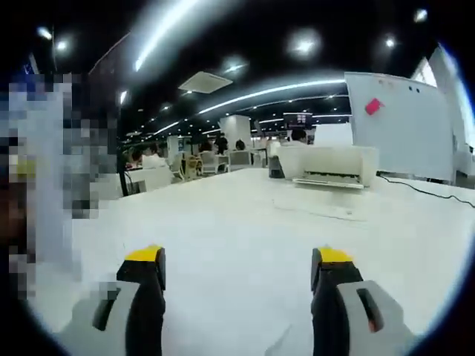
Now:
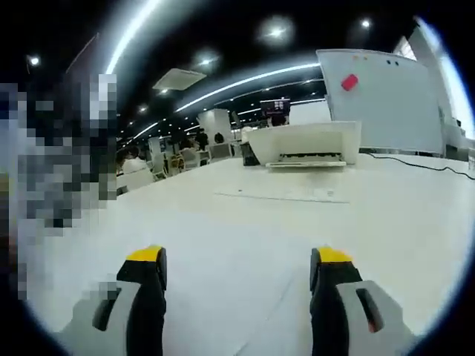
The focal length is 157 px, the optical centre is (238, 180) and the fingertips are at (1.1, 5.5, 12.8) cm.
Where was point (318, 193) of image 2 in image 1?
[337, 211]
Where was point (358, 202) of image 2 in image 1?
[372, 222]
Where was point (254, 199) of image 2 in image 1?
[277, 210]
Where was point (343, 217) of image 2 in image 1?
[358, 233]
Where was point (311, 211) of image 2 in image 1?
[332, 226]
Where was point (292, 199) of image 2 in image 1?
[313, 214]
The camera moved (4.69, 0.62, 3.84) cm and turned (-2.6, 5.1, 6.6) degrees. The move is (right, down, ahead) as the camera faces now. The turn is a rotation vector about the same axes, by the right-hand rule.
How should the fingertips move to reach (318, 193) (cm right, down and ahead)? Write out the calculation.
In image 1: (337, 211)
Lens distortion: too large to triangulate
Depth by eye ≈ 26.8 cm
Right of the camera ≈ 15.3 cm
Down from the camera ≈ 2.6 cm
From the fingertips = (right, down, depth) - fingertips = (15.3, 2.6, 26.8) - (1.1, 5.5, 12.8) = (14.2, -2.9, 14.0) cm
Between the fingers? no
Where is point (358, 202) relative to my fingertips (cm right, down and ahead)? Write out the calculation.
In image 1: (372, 222)
Lens distortion: too large to triangulate
Depth by eye ≈ 19.8 cm
Right of the camera ≈ 19.6 cm
Down from the camera ≈ 3.7 cm
From the fingertips = (right, down, depth) - fingertips = (19.6, 3.7, 19.8) - (1.1, 5.5, 12.8) = (18.5, -1.8, 7.0) cm
Between the fingers? no
